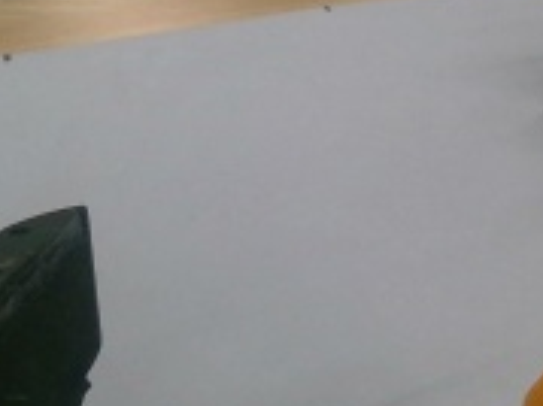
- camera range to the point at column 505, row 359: 0.256 m
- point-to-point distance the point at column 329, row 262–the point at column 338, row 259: 0.004 m
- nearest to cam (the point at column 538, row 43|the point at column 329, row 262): the point at column 329, row 262
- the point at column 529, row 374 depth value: 0.252 m
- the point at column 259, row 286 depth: 0.272 m
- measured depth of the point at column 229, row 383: 0.239 m
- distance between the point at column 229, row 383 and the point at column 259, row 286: 0.047 m
